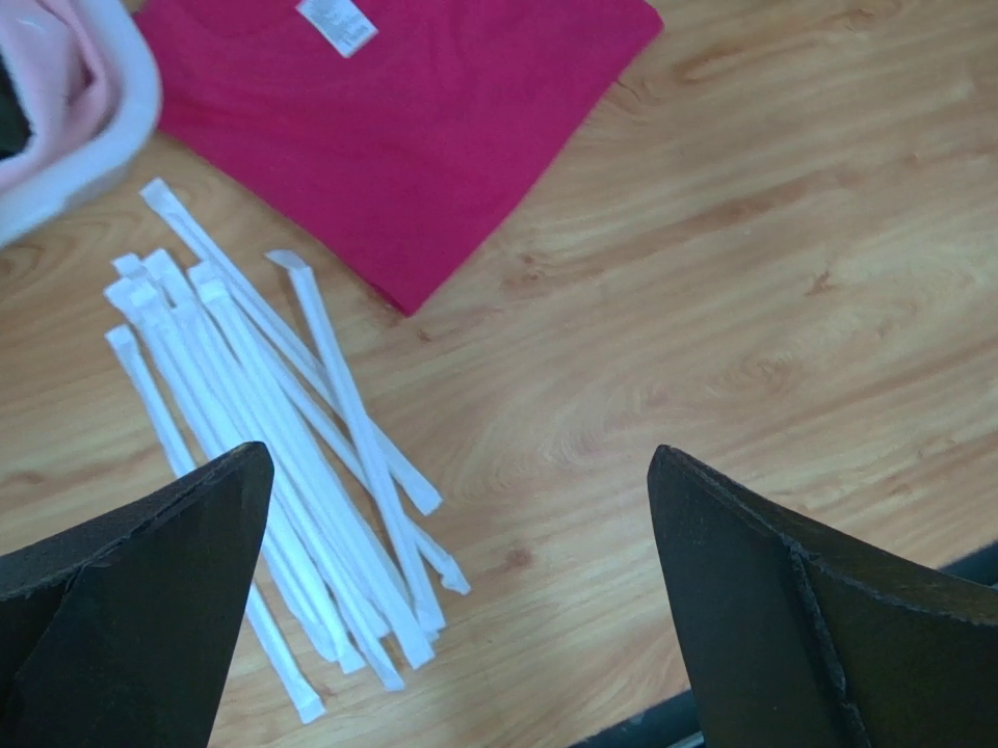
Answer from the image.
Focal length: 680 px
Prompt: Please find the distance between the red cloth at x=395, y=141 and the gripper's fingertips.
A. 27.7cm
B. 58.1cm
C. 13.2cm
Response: A.

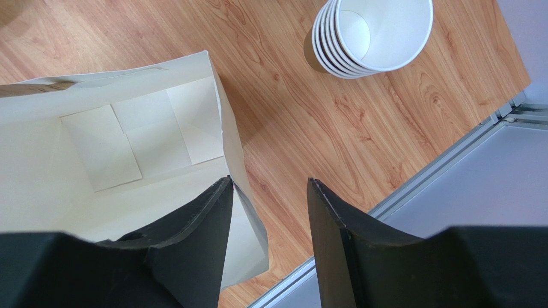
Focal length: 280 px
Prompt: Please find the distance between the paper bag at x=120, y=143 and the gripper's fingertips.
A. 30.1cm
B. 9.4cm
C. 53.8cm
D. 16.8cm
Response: A.

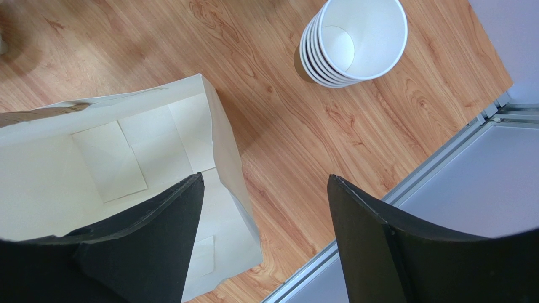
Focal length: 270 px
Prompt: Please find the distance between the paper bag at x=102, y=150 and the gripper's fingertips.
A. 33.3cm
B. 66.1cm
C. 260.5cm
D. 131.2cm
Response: A.

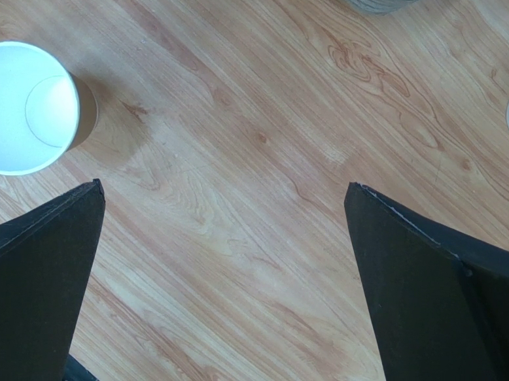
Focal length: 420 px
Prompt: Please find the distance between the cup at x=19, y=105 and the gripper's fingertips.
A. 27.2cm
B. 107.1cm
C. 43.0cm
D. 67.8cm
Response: A.

